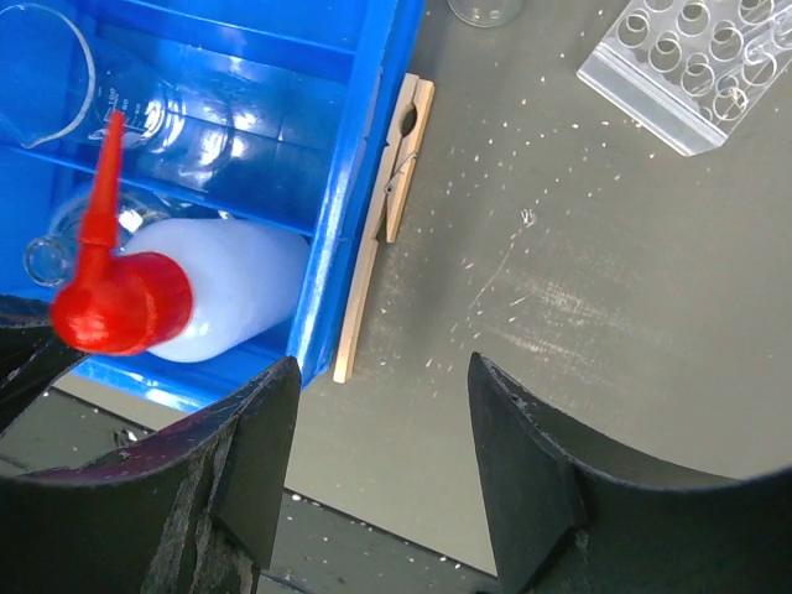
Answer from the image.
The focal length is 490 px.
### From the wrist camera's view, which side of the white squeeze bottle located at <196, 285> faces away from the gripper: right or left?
left

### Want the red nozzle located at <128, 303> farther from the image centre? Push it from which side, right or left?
right

